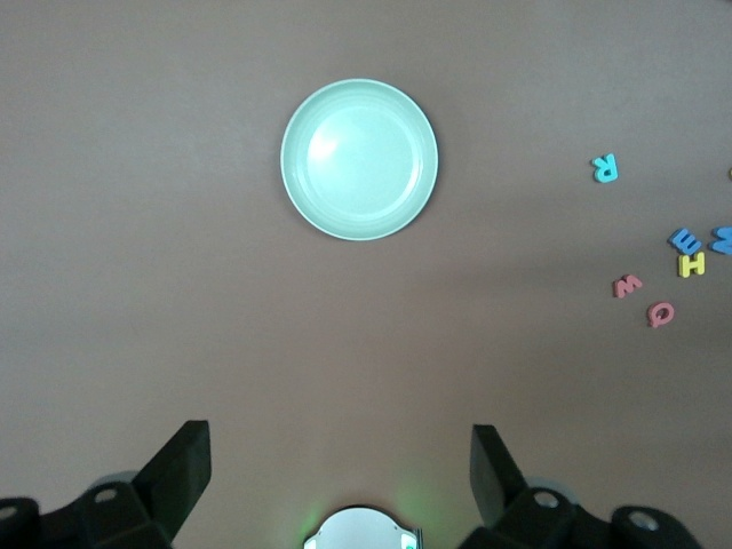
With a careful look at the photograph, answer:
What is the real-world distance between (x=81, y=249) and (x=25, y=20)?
0.949 ft

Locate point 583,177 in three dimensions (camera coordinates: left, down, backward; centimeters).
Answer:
(-28.6, -13.6, -58.9)

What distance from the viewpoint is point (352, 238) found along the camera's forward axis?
0.588 meters

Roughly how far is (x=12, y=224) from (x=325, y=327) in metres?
0.459

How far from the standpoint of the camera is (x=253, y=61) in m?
0.556

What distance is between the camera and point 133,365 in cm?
66.6

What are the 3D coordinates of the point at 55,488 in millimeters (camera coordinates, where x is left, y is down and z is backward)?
(516, 345, -723)

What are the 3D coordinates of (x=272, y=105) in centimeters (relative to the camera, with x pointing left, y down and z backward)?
(12.5, -22.4, -56.9)

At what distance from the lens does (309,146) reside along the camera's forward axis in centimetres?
57.5

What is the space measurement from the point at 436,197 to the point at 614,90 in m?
0.260

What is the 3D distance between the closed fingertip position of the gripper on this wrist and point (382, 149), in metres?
0.474

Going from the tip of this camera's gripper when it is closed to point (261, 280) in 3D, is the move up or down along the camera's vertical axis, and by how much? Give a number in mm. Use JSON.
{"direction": "up", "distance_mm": 60}

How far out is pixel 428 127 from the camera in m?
0.550

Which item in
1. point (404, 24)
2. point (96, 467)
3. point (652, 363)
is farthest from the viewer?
point (96, 467)

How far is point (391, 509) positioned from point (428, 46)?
0.693 meters

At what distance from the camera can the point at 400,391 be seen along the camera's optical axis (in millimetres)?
672

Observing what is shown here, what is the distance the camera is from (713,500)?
71.7 centimetres

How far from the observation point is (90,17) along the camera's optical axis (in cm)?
54.5

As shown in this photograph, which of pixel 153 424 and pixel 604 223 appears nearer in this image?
pixel 604 223

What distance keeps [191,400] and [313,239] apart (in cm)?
31.9

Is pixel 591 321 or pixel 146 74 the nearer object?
pixel 146 74

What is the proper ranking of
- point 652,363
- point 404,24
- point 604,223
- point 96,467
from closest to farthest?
point 404,24
point 604,223
point 652,363
point 96,467

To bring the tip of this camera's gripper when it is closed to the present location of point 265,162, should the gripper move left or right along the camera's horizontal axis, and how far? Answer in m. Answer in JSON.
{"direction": "left", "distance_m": 0.127}

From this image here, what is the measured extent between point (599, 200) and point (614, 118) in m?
0.106

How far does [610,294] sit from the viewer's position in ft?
2.067

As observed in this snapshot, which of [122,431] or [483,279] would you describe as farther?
[122,431]

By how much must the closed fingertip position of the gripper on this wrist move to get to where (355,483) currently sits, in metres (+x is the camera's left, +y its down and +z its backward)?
(0.013, 0.267, -0.550)
